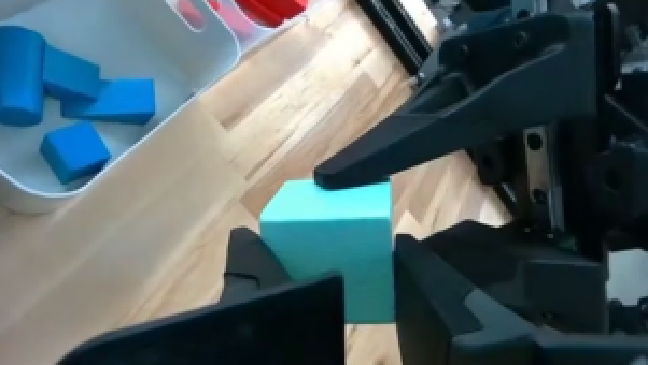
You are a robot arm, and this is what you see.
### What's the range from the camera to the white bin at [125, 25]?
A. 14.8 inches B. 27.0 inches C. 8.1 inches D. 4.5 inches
A. 14.8 inches

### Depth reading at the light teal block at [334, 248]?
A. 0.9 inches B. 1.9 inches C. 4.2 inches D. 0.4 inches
C. 4.2 inches

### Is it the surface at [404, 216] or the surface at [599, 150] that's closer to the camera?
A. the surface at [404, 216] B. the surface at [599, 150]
B. the surface at [599, 150]

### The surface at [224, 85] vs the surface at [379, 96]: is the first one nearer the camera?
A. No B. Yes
B. Yes

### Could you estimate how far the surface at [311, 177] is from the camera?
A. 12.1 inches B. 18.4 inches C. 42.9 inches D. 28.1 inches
B. 18.4 inches

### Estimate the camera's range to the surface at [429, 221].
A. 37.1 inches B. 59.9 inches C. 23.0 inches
C. 23.0 inches

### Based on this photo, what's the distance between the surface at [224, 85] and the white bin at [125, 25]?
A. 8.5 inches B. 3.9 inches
B. 3.9 inches

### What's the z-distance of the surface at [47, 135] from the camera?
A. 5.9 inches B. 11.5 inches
B. 11.5 inches

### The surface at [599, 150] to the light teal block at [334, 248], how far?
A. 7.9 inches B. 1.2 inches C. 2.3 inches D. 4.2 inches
D. 4.2 inches

